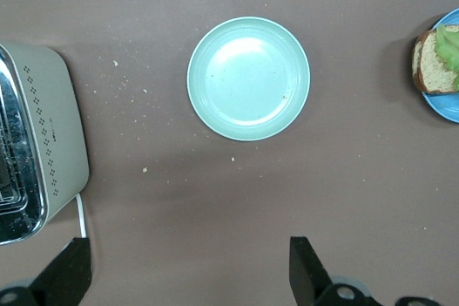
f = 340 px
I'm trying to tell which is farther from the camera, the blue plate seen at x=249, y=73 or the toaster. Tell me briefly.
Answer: The blue plate, I'd say.
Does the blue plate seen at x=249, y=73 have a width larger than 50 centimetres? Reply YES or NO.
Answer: NO
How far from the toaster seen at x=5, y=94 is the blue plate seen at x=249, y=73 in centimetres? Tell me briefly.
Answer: Around 35.2 centimetres.
